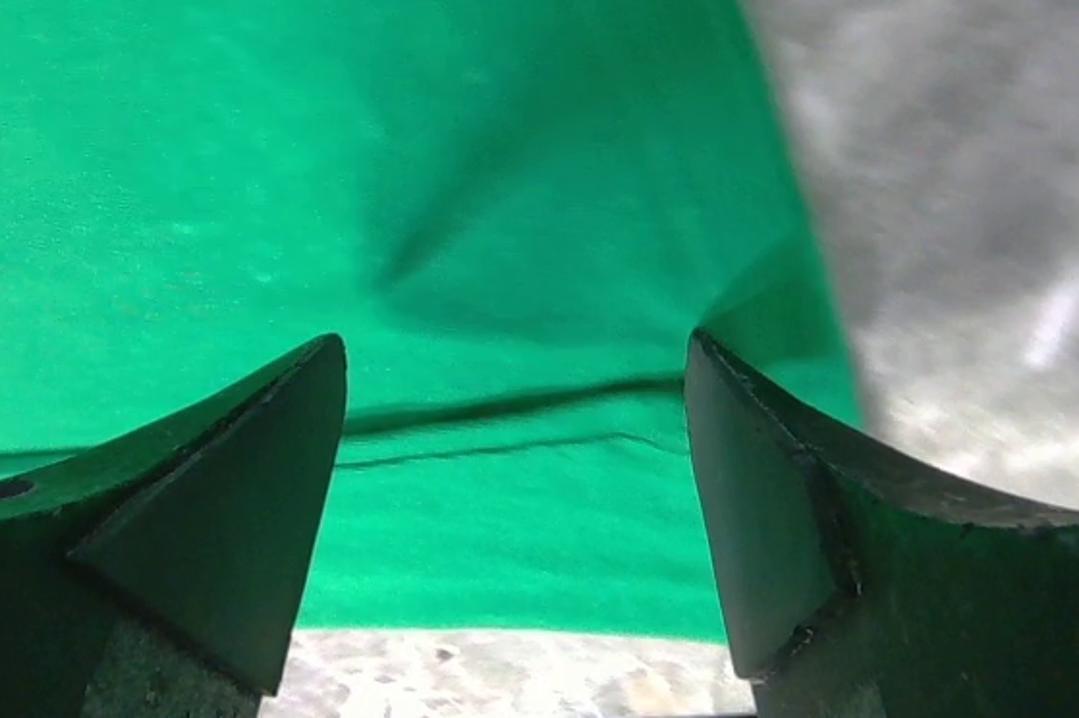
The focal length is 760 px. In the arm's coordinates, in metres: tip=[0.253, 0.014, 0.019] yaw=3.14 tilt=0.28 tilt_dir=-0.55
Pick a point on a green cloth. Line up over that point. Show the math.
Green cloth: pixel (400, 80)
Going straight down, the gripper lands at: (521, 327)
Offset right in the picture ~ -0.018 m
Offset up in the picture ~ 0.053 m
Picture right, in the arm's axes = (cos(yaw), sin(yaw)) = (cos(3.14), sin(3.14)) = (-1.000, 0.002)
Picture up, in the arm's axes = (-sin(yaw), cos(yaw)) = (-0.002, -1.000)
Move = offset right * picture right + offset up * picture up = -0.018 * (-1.000, 0.002) + 0.053 * (-0.002, -1.000) = (0.018, -0.053) m
Target = tip + move = (0.253, 0.014) + (0.018, -0.053) = (0.271, -0.039) m
Distance to move = sqrt(0.018**2 + (-0.053)**2) = 0.056 m
Lined up before the move (within 0.02 m)? 0.056 >= 0.02, so no
